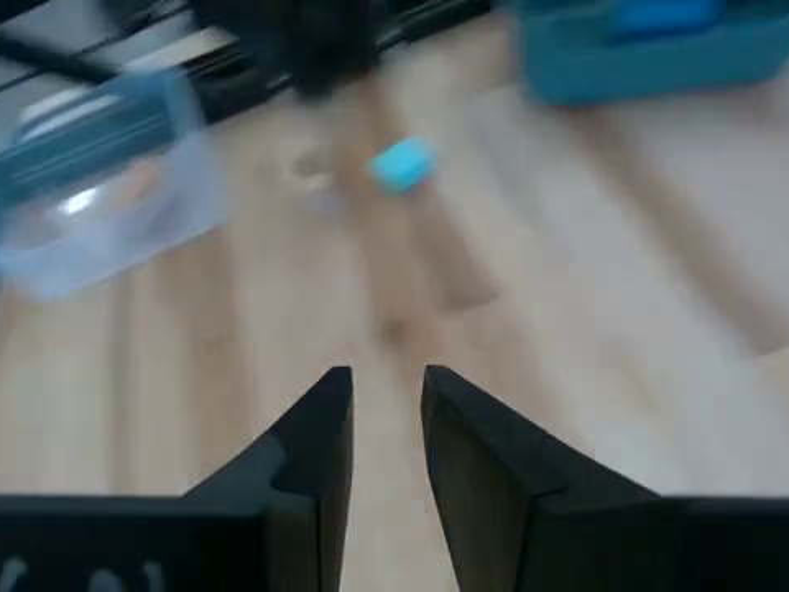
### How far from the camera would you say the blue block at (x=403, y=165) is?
approx. 388 millimetres

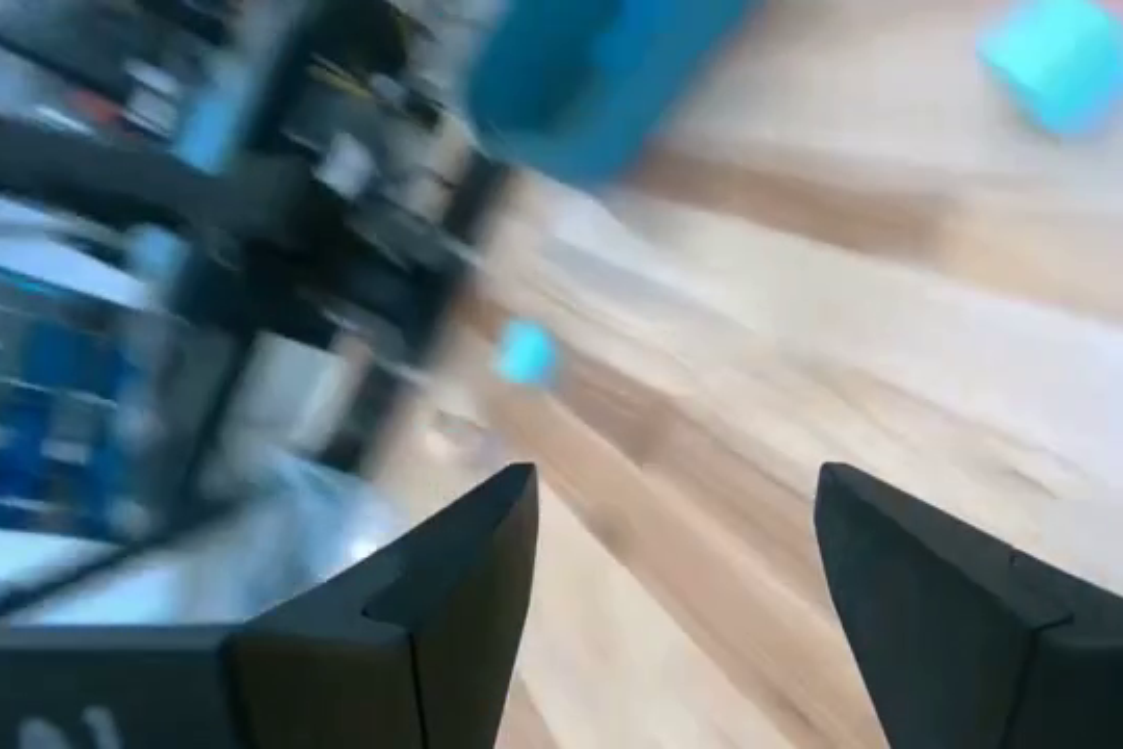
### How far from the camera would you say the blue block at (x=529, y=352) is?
approx. 414 millimetres

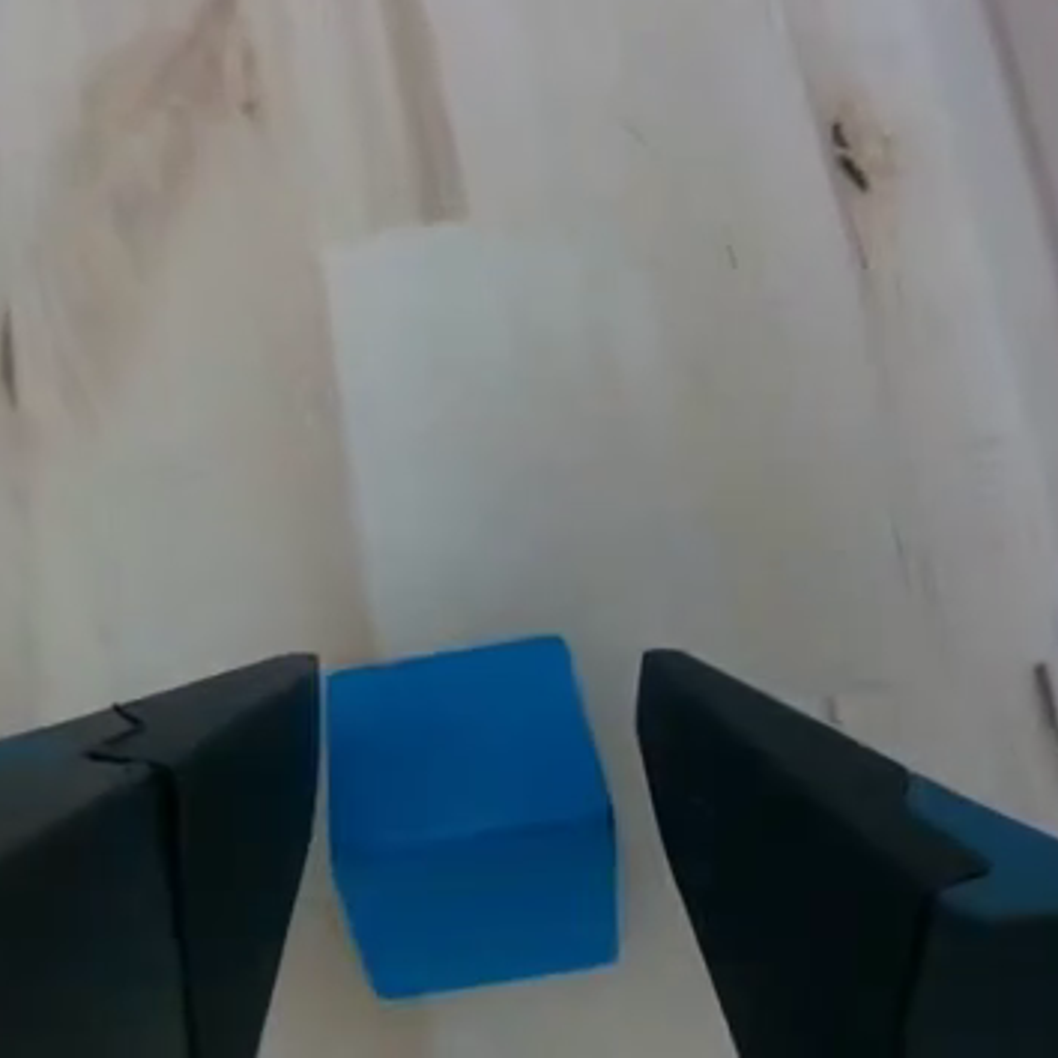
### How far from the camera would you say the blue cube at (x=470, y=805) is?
approx. 102 millimetres

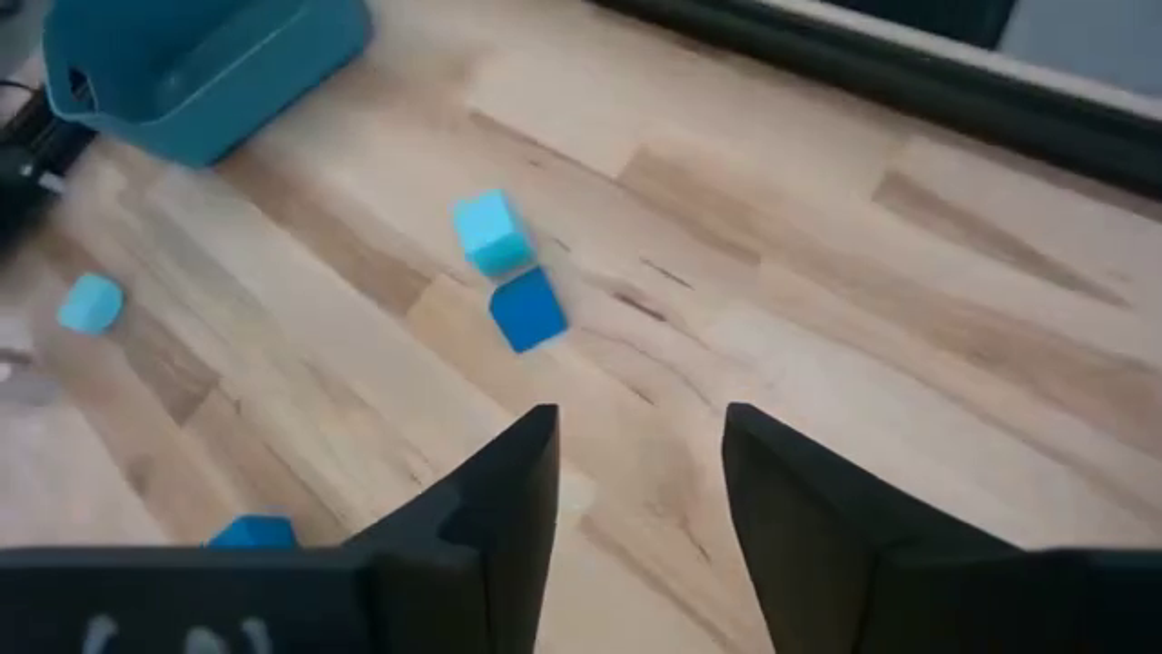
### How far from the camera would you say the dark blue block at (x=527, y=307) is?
approx. 295 millimetres

